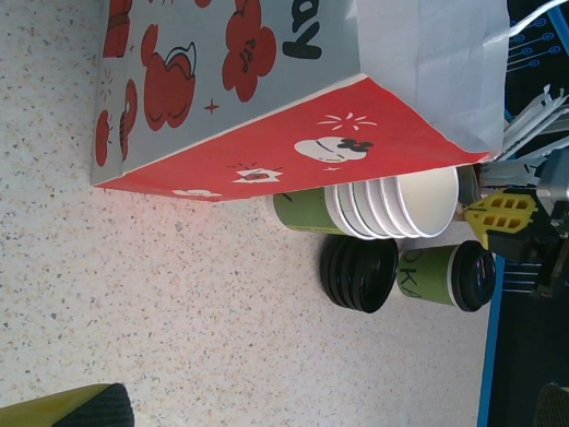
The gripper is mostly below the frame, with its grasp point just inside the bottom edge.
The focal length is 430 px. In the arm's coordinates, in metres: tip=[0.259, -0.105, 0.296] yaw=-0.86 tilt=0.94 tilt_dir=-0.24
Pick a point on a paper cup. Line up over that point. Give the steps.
Paper cup: at (452, 275)
Where the gripper would land: (26, 306)
Offset right in the picture ~ 0.400 m
Offset up in the picture ~ 0.011 m
Picture right, in the arm's axes = (cos(yaw), sin(yaw)) = (cos(-0.86), sin(-0.86)) = (0.652, -0.758)
Picture up, in the arm's axes = (-sin(yaw), cos(yaw)) = (0.758, 0.652)
Move = offset right * picture right + offset up * picture up = 0.400 * (0.652, -0.758) + 0.011 * (0.758, 0.652) = (0.269, -0.296) m
Goal = tip + move = (0.259, -0.105) + (0.269, -0.296) = (0.528, -0.401) m
Distance to move = sqrt(0.269**2 + (-0.296)**2) = 0.400 m
Lined up before the move (within 0.02 m)? 0.400 >= 0.02, so no
